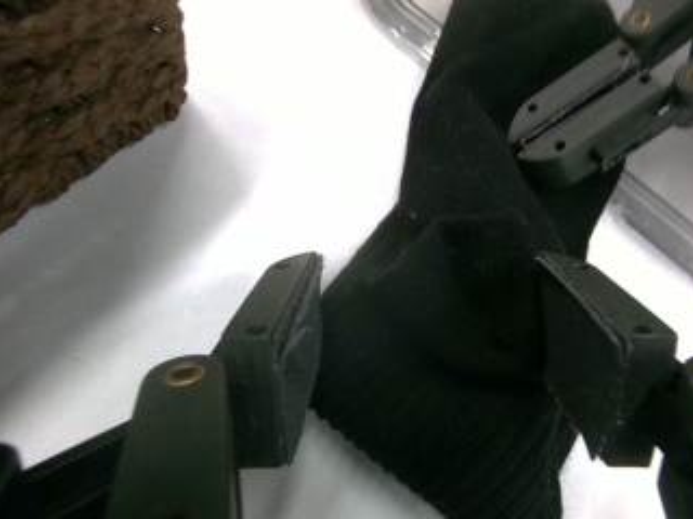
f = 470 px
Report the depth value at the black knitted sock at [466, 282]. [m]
Approximately 0.097m.
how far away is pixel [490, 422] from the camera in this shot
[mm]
About 90mm.
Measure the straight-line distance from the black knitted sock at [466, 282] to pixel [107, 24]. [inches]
Somewhere around 3.4in.
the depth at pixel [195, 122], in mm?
Close to 131mm.
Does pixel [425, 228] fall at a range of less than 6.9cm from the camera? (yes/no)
no
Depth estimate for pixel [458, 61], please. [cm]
Close to 14.5cm.
